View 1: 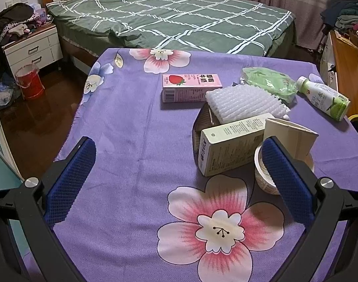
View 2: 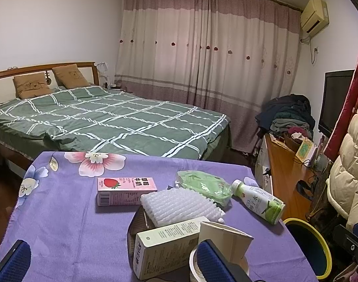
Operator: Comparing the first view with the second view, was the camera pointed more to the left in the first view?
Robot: yes
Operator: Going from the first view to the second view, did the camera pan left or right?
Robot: right
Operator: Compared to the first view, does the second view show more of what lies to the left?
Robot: no
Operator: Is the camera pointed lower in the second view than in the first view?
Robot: no
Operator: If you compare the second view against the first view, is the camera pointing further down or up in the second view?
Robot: up
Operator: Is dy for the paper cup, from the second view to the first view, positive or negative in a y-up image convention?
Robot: positive
